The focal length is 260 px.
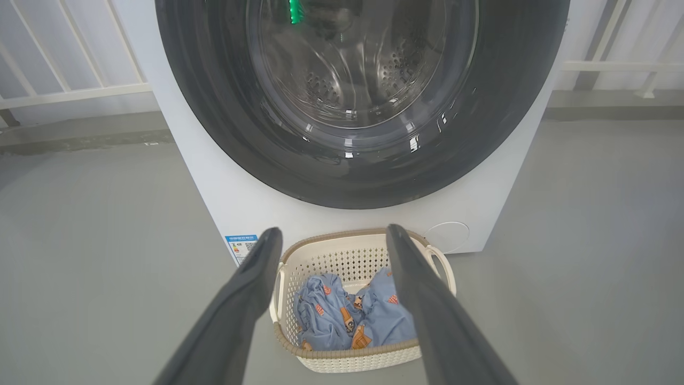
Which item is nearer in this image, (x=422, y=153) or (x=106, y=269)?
(x=422, y=153)

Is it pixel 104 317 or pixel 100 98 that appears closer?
pixel 104 317

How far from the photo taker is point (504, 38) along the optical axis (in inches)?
12.41

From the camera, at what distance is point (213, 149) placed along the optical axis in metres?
0.415

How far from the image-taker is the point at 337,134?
0.450 metres

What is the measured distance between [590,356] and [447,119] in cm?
49.5

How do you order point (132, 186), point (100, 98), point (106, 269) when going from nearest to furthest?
1. point (106, 269)
2. point (132, 186)
3. point (100, 98)

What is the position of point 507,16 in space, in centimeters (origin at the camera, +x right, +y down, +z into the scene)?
(19.5, -20.0, 30.1)

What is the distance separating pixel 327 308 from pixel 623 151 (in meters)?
1.271

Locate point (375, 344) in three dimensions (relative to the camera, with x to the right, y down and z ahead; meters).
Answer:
(0.059, 0.264, 0.442)

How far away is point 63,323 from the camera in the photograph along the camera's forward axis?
0.543 m

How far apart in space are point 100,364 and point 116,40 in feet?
3.537

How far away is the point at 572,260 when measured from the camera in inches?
23.81

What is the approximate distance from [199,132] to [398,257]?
1.307ft

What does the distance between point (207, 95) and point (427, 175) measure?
0.337m

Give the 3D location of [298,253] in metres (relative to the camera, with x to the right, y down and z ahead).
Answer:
(-0.082, 0.131, 0.520)

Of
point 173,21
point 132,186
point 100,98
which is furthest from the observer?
point 100,98

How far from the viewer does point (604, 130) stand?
1.112 meters

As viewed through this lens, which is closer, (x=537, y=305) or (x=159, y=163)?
(x=537, y=305)

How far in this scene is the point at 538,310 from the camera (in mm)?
517

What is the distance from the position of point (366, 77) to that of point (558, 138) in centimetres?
108.6

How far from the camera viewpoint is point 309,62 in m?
0.397

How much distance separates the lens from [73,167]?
1063mm
